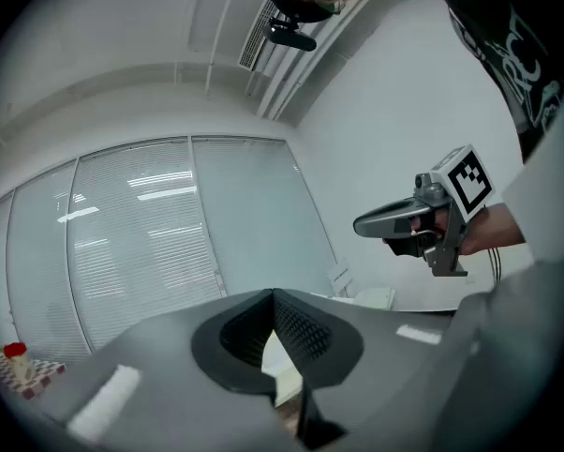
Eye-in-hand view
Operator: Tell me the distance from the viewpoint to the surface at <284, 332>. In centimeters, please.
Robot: 8.8 centimeters.
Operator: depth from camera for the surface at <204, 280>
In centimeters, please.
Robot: 81.5 centimeters.
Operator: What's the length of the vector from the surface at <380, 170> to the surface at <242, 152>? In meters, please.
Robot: 1.301 meters.
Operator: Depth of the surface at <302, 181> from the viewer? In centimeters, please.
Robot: 152.6 centimeters.
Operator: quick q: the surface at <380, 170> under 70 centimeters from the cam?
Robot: No.
